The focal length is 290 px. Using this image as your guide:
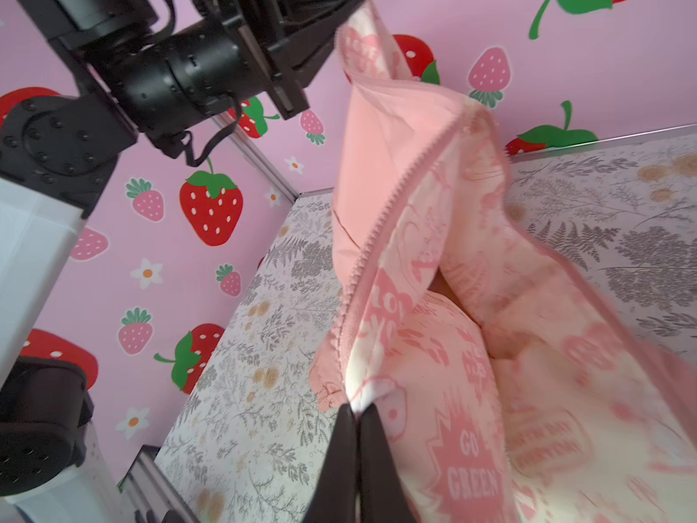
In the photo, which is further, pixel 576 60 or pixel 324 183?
pixel 324 183

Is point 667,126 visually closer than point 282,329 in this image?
Yes

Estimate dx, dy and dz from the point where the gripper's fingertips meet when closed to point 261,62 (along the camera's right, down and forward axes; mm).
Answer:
(-62, -178, 108)

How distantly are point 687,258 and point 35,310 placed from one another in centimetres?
62.3

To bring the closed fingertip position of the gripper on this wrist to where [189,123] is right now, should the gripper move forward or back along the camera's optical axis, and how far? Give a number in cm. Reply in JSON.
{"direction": "forward", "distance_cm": 13.6}

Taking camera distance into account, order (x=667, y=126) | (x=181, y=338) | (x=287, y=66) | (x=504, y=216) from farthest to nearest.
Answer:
(x=181, y=338)
(x=667, y=126)
(x=287, y=66)
(x=504, y=216)

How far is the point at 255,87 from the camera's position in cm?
21.8

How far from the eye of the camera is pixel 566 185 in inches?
17.77

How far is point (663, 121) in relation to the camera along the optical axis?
42.8 cm

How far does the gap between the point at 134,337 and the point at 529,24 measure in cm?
93.5

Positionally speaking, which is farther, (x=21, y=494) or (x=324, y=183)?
(x=324, y=183)

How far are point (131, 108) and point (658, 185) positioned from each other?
594 millimetres

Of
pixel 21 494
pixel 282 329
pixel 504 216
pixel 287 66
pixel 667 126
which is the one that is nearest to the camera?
pixel 504 216

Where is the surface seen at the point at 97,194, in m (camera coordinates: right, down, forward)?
(-0.182, -0.046, 0.219)

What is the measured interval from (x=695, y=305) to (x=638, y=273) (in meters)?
0.055

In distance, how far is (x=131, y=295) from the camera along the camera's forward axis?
0.684m

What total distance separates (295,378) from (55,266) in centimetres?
41.2

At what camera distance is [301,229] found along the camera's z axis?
32.67 inches

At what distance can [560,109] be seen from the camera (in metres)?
0.476

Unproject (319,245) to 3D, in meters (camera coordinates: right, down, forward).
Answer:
(-0.073, -0.039, 0.743)

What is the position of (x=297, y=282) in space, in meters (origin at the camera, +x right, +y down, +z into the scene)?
(-0.120, 0.046, 0.711)

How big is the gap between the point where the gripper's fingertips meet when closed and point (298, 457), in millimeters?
454

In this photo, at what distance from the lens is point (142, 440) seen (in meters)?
0.709

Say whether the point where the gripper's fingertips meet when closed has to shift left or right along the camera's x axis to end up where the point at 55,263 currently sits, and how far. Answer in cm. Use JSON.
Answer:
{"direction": "left", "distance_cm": 20.9}

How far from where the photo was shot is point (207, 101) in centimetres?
21.9

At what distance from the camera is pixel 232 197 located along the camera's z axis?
85.3cm

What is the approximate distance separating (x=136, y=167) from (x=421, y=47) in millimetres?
653
